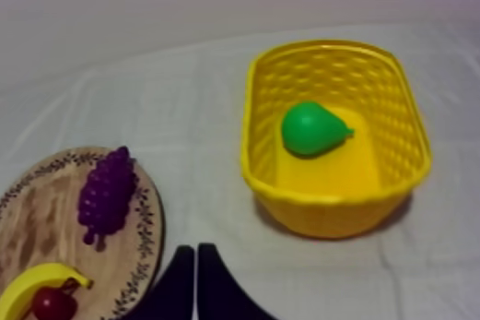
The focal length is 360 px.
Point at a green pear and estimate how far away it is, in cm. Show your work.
Pixel: (314, 127)
Opposite edges: (296, 156), (328, 111)
Size in pixels = √((328 - 296)² + (156 - 111)²) = 55 px
True size ≈ 6.8 cm
Depth = focal length × true size / size in pixels = 360 × 6.8 / 55 = 44.5 cm
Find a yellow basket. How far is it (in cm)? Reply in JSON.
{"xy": [333, 211], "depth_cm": 29.9}
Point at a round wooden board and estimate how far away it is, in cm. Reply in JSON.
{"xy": [28, 221], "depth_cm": 47.0}
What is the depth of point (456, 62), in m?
0.482
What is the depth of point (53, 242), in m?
0.442
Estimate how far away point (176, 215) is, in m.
0.430
